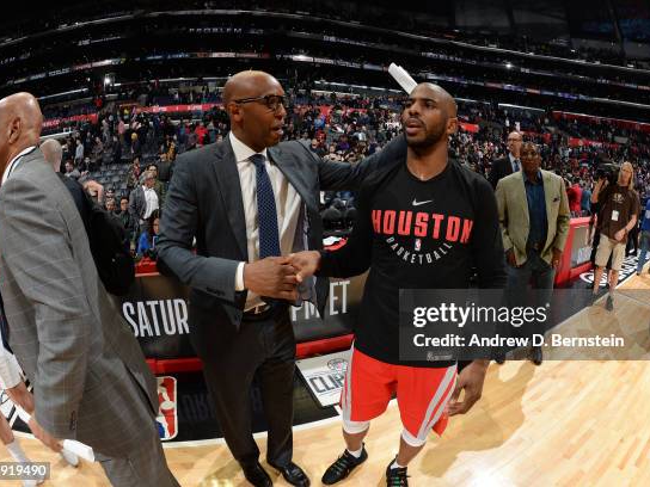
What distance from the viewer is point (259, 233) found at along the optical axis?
1.63 metres

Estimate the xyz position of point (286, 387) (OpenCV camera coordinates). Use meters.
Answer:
(-0.18, 0.69, 1.99)

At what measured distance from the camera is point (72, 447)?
7.90ft

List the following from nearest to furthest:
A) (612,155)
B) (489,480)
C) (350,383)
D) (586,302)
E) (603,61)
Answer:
(350,383) → (489,480) → (586,302) → (612,155) → (603,61)

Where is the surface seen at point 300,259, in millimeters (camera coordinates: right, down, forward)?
(-83, 55, 1422)

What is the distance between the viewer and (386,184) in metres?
1.58

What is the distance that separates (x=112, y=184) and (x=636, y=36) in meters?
35.8

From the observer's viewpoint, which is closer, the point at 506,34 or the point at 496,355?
the point at 496,355

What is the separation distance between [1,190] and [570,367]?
3751 mm

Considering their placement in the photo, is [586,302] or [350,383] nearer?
[350,383]

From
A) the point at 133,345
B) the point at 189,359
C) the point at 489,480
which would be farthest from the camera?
the point at 189,359

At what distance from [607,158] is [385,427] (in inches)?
996

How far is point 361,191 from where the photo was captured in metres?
1.63

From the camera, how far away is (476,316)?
1.68 m

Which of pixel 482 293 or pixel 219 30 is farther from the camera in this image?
pixel 219 30

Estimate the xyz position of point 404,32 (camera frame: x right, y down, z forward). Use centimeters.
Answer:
(520, -1377, 2702)

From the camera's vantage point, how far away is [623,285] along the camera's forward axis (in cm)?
542

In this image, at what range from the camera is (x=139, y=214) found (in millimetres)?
6124

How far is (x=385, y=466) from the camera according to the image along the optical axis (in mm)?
2292

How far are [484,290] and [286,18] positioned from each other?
26.3m

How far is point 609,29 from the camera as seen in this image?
1185 inches

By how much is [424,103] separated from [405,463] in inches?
65.5

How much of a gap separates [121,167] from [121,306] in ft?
38.7
